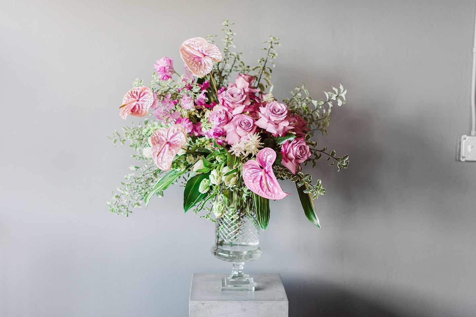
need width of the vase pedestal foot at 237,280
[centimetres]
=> 7.8 cm wide.
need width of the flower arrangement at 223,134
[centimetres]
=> 54.3 cm wide.
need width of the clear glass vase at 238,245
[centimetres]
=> 11.4 cm wide.
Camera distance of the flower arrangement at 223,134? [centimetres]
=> 131.1 cm or so.
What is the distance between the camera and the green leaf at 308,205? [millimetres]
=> It's about 1349 mm away.
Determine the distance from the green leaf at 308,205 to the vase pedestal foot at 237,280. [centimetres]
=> roughly 27.6 cm
